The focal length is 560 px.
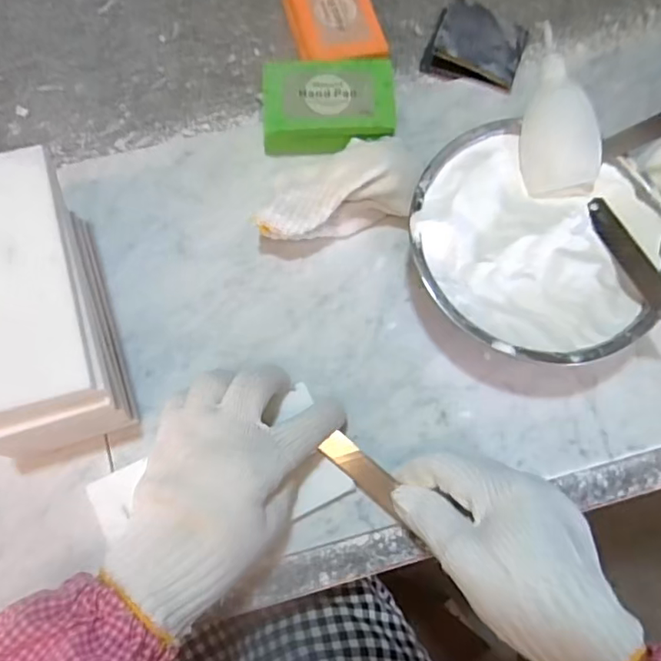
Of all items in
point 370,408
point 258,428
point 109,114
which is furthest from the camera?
point 109,114

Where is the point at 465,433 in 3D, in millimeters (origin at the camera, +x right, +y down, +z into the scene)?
(88, 68, 373)

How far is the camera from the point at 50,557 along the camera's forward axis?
318 mm

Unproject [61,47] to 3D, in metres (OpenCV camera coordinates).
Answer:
(-0.221, -0.232, 0.461)

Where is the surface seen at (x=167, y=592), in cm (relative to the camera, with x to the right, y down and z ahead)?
(-8.0, 12.8, 26.1)

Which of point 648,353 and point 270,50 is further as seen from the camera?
point 270,50

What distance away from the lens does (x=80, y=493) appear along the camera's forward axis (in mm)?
332

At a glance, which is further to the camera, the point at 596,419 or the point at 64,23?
the point at 64,23

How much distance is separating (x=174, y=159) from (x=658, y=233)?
334mm

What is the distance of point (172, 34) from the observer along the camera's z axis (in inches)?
18.57

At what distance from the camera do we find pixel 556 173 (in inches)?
15.20

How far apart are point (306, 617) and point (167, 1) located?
0.505 meters

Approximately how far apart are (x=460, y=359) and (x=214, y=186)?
21.5 centimetres

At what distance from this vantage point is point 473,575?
0.922 ft

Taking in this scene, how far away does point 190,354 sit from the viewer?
37.2cm

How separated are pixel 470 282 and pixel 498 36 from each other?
243 millimetres

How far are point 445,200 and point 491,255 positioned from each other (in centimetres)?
4.6

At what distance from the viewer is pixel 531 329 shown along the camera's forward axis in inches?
13.92

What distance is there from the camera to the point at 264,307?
1.272 ft

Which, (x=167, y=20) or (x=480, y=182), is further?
(x=167, y=20)

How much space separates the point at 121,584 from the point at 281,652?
17.7 cm

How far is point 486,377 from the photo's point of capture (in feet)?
1.266

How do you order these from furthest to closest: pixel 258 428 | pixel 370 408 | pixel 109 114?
pixel 109 114 > pixel 370 408 > pixel 258 428
